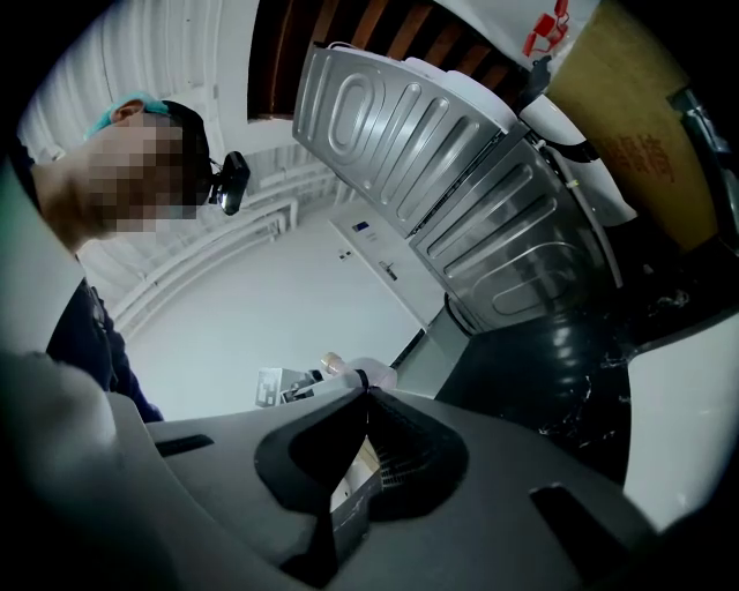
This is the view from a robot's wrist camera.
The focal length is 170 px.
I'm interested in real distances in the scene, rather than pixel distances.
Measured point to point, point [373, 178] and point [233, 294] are 1.89 m apart.
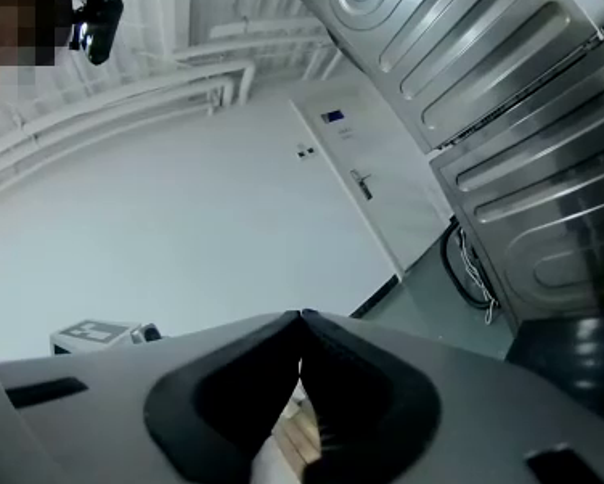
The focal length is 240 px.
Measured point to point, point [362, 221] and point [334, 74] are 1.82 m apart.
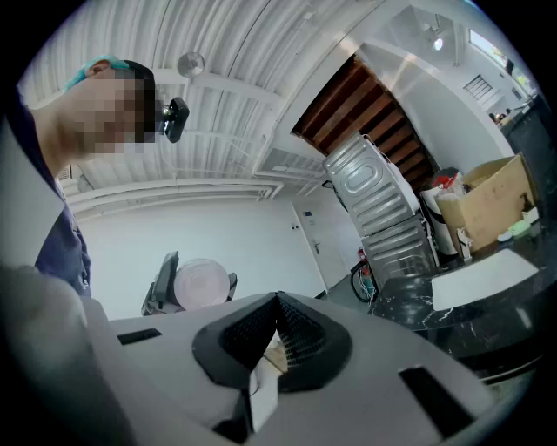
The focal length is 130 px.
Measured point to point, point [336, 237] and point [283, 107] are 3.06 m apart.
